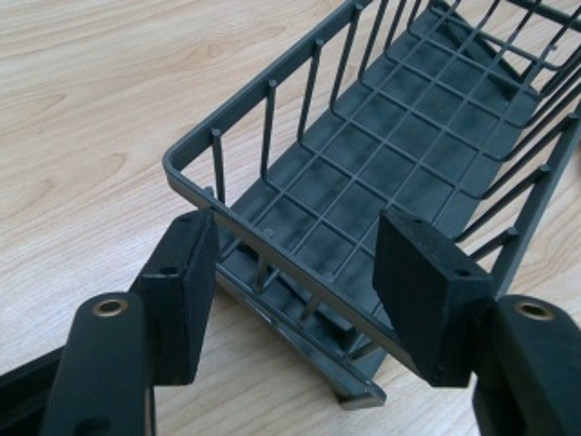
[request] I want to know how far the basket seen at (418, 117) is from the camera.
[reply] 0.243 m
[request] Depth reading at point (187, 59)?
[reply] 0.269 m
